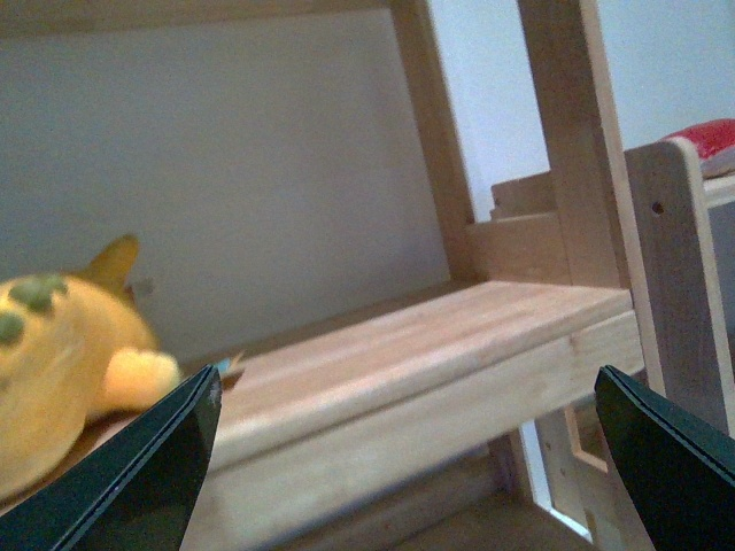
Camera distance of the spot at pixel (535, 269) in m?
0.472
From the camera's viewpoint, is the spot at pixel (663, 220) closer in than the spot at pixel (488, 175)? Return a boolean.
True
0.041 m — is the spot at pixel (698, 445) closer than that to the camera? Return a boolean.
False
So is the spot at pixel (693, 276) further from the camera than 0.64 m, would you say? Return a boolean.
False
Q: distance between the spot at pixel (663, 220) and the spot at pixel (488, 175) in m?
0.297
